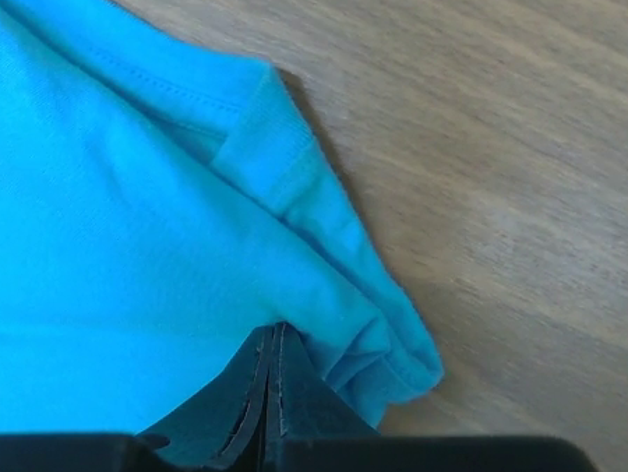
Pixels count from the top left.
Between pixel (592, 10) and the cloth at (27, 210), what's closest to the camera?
pixel (592, 10)
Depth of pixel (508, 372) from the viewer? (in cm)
approximately 14.8 centimetres
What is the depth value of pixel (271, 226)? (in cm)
approximately 14.6 centimetres
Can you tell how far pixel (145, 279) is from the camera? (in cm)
approximately 15.3 centimetres
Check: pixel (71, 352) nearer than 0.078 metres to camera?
no
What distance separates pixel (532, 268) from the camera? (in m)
approximately 0.143 metres
